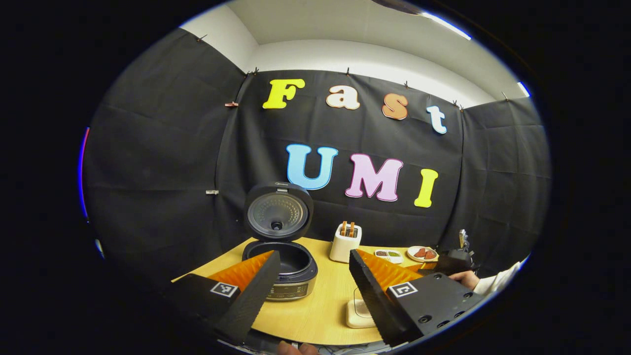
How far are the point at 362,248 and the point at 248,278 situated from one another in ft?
3.041

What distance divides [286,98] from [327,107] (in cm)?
33.8

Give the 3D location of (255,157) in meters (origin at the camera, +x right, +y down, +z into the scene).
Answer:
(-0.451, -0.184, 1.053)

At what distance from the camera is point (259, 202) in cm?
47.7

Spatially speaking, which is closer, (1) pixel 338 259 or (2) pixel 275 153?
(1) pixel 338 259

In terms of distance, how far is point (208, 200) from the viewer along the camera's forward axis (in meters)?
0.919

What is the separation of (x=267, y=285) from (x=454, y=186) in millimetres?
1347

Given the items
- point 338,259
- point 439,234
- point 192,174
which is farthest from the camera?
point 439,234

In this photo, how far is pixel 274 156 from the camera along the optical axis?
1.065 meters

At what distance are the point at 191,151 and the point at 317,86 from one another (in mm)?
1045

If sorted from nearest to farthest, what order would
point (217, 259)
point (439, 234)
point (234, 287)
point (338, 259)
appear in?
point (234, 287) → point (217, 259) → point (338, 259) → point (439, 234)

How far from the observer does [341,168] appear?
3.313 feet

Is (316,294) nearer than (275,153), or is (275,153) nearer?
(316,294)

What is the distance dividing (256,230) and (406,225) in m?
0.963

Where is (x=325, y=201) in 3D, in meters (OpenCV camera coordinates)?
(0.041, 0.156, 1.024)

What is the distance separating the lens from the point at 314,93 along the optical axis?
1.038 m

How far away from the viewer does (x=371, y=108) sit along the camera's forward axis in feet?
3.213

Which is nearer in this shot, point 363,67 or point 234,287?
point 234,287

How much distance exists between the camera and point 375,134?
3.201ft

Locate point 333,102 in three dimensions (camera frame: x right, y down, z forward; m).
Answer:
(0.099, -0.639, 1.022)

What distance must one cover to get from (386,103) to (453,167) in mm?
754

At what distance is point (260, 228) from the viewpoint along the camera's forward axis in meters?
0.512

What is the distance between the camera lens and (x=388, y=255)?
0.744m
